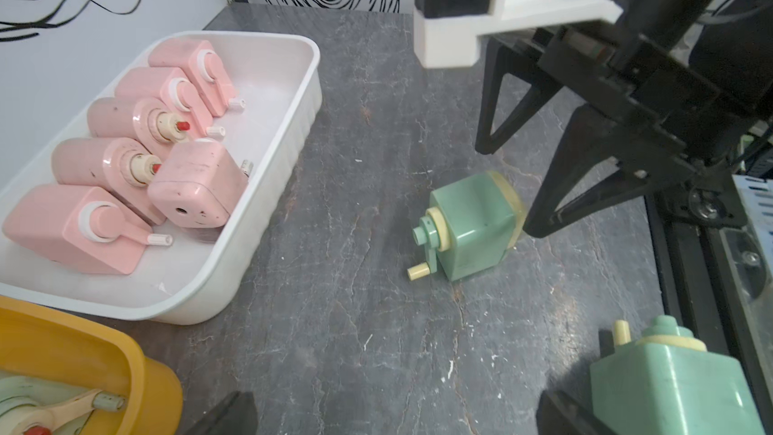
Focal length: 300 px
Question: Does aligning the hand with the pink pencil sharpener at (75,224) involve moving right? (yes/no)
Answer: no

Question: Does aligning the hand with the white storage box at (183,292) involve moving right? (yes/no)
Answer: no

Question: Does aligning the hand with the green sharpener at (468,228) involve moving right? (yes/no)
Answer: yes

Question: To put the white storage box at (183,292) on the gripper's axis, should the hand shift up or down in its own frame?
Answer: It's down in the gripper's frame.

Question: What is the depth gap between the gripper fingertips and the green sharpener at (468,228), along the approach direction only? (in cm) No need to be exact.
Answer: Around 14 cm forward.

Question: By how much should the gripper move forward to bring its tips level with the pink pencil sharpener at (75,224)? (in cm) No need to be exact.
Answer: Still 17 cm.

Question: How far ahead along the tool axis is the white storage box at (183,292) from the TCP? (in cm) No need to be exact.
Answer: Something like 12 cm.

